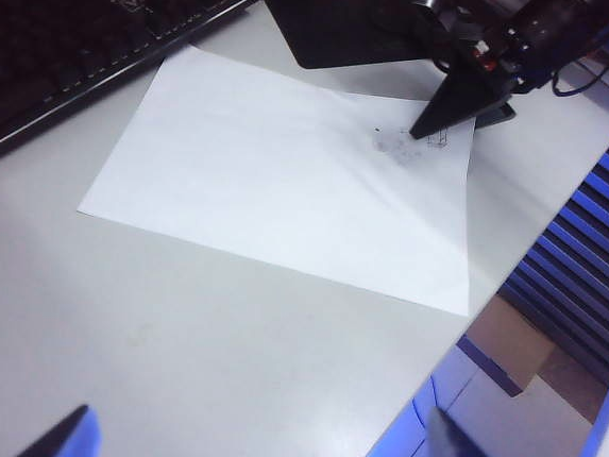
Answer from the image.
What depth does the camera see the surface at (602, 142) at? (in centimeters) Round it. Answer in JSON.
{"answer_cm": 52}
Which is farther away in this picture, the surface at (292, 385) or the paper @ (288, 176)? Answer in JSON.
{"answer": "paper @ (288, 176)"}
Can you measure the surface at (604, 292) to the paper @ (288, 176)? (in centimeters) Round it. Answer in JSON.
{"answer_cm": 87}
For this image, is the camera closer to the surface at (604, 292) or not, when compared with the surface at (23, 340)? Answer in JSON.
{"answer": false}
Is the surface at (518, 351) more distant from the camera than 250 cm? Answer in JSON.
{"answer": false}
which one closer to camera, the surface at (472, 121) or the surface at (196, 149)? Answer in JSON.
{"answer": "surface at (196, 149)"}
